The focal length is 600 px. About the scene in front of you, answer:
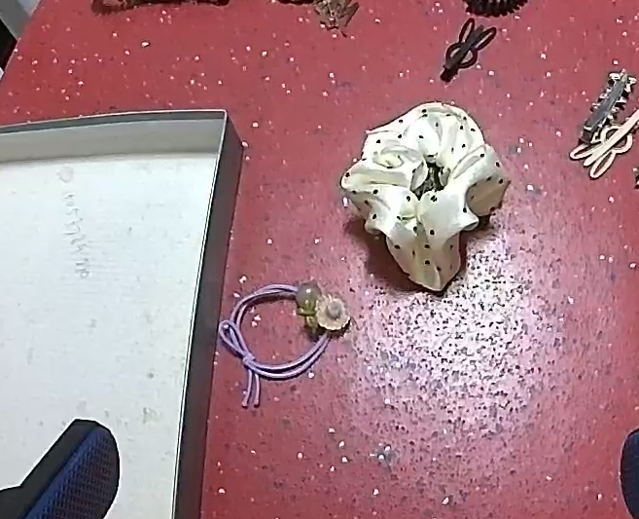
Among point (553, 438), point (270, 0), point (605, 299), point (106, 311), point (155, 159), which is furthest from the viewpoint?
point (270, 0)

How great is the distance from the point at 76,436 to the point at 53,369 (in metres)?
0.232

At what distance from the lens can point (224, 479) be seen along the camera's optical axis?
27.8 cm

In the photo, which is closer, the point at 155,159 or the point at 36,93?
the point at 155,159

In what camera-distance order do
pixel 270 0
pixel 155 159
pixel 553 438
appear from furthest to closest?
pixel 270 0 > pixel 155 159 > pixel 553 438

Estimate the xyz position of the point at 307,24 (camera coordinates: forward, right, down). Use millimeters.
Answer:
(380, -9, -155)

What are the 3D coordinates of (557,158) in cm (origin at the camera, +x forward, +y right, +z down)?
(31.6, 13.3, -5.7)

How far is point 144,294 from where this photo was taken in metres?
0.316

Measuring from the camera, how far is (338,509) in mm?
265

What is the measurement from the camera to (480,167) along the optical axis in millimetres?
266

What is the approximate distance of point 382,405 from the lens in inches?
11.04

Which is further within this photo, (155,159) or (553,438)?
(155,159)

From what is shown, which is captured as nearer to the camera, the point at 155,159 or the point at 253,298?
the point at 253,298

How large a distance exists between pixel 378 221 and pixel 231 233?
93 millimetres

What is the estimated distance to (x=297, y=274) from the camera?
0.313 metres

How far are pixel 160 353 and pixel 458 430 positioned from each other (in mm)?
154

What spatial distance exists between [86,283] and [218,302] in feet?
0.273

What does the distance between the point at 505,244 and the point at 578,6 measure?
19.2 centimetres

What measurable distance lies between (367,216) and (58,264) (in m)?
0.183

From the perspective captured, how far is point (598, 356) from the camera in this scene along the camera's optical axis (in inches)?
10.71

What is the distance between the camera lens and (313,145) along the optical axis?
341 millimetres

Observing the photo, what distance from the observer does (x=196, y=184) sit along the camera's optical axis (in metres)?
0.339

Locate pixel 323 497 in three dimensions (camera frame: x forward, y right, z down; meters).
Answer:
(0.268, 0.001, 0.111)
